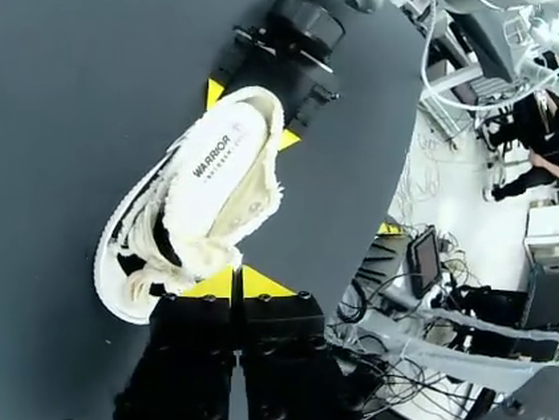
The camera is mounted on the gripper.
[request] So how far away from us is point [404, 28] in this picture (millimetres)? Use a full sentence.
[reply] Point [404, 28] lies at roughly 454 millimetres from the camera.
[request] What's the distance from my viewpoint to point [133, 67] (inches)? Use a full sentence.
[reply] The distance between the lens and point [133, 67] is 9.9 inches.
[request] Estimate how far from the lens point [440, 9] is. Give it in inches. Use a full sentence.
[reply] The range from the camera to point [440, 9] is 59.4 inches.
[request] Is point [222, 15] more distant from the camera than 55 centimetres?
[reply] no
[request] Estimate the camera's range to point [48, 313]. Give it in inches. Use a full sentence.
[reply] The camera sees point [48, 313] at a depth of 8.3 inches.
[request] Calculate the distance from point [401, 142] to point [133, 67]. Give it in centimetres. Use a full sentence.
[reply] The distance separating point [401, 142] and point [133, 67] is roughly 39.8 centimetres.
